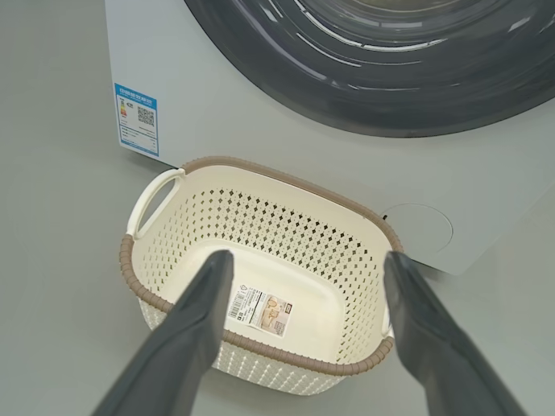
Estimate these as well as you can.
From the surface at column 328, row 325 to the surface at column 166, row 22 it is 0.43 meters.
Of the two, the surface at column 328, row 325 and the surface at column 291, row 19, the one nearest the camera is the surface at column 291, row 19.
The surface at column 397, row 6 and the surface at column 90, row 20 are 0.84 meters apart.
The depth of the surface at column 83, row 257 exceeds that of the surface at column 410, row 64 by 0.14 meters.
The distance from the camera to the surface at column 397, row 6 is 0.40 meters.
The direct distance between the surface at column 291, row 19 and the surface at column 83, row 257 works out to 0.40 meters.
The scene depth at the surface at column 166, row 22 is 0.47 meters.
The distance from the camera to the surface at column 90, row 20 is 0.96 meters.
